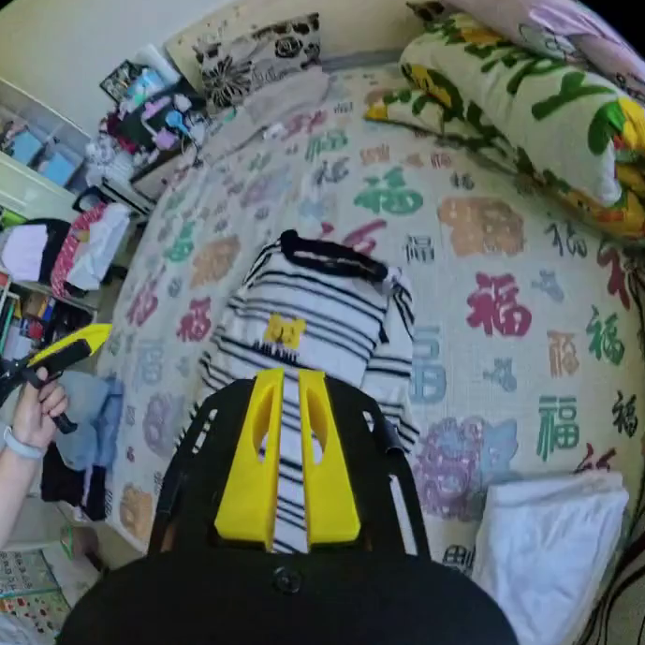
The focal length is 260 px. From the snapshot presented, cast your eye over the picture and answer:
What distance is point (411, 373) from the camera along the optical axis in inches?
16.59

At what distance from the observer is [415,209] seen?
55.0cm

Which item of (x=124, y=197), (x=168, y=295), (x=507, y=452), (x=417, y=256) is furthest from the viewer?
(x=124, y=197)

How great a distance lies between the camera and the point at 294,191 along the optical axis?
0.71 meters

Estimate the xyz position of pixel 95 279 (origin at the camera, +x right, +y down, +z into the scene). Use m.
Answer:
(-1.152, -0.291, 1.059)

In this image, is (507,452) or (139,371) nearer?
(507,452)

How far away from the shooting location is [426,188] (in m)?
0.57

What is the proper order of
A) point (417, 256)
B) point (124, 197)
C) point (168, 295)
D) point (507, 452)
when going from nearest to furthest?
point (507, 452)
point (417, 256)
point (168, 295)
point (124, 197)

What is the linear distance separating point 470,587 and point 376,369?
0.41m

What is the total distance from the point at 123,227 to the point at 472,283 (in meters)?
1.62

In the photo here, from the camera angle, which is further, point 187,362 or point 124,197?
point 124,197

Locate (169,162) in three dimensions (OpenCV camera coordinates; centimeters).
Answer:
(-85.6, -100.4, 129.0)

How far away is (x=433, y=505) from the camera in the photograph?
0.33 meters

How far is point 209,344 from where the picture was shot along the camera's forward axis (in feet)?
1.93

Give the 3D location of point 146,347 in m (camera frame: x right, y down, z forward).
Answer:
(-0.526, 0.054, 0.683)

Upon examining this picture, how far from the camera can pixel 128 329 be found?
763mm

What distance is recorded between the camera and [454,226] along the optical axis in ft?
1.66

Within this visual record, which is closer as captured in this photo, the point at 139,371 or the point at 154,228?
the point at 139,371

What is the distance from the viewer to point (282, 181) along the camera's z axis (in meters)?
0.75

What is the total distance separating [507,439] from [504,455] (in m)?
0.03

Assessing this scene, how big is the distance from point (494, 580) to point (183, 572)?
42.0 cm

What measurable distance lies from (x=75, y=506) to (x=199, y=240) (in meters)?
1.00

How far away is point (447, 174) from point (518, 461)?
616 mm
